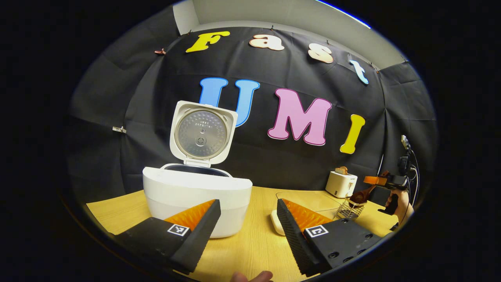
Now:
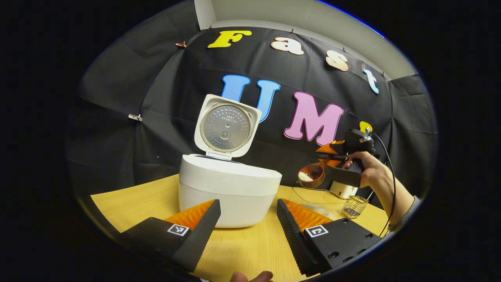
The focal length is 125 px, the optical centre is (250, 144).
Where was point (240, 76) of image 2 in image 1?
[218, 78]
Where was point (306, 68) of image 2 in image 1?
[287, 63]
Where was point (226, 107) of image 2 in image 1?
[199, 112]
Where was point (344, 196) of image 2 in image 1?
[340, 195]
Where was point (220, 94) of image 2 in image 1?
[199, 98]
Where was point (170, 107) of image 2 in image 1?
[152, 116]
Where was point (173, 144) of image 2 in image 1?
[158, 153]
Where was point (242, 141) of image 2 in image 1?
[219, 147]
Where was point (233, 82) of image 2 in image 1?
[210, 85]
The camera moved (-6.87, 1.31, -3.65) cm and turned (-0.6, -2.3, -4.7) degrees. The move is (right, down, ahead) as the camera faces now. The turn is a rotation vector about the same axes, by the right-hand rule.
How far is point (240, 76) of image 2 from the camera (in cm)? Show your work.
Match in image 1: (218, 78)
Lens distortion: too large to triangulate
Estimated depth ≈ 64.8 cm
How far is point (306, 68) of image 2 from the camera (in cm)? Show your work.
Match in image 1: (287, 63)
Lens distortion: too large to triangulate
Estimated depth ≈ 60.6 cm
